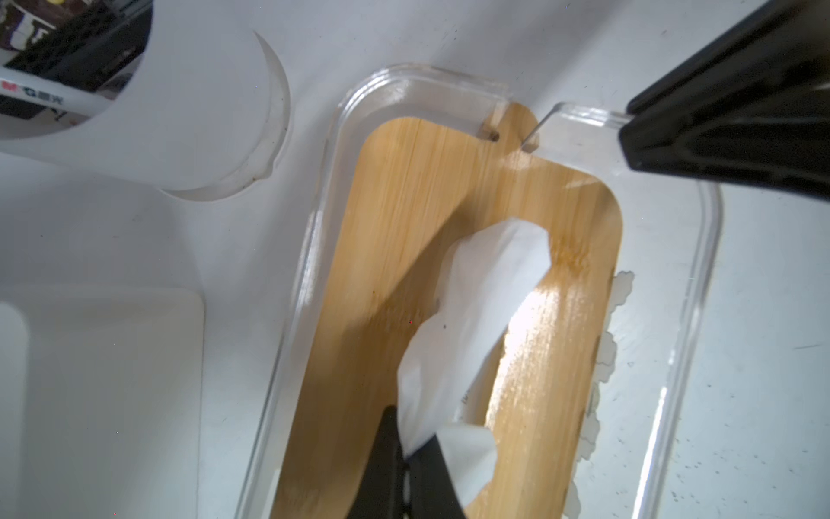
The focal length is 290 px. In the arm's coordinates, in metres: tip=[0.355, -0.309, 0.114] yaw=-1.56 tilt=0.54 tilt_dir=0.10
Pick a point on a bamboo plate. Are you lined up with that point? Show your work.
Bamboo plate: pixel (439, 182)
Where the gripper would land: (410, 418)
Error right in the picture: about 0.011 m
Error up in the picture: about 0.076 m
Picture right, in the arm's axes = (cos(yaw), sin(yaw)) = (cos(-1.56), sin(-1.56)) = (0.011, -1.000)
Picture up, in the arm's axes = (-sin(yaw), cos(yaw)) = (1.000, 0.011)
Move = error right * picture right + error up * picture up = 0.011 * (0.011, -1.000) + 0.076 * (1.000, 0.011) = (0.076, -0.010) m
Target = tip + move = (0.355, -0.309) + (0.076, -0.010) = (0.431, -0.319) m
Distance to move = sqrt(0.076^2 + (-0.010)^2) = 0.077 m
Lined up (within 0.02 m)? 0.077 >= 0.02, so no
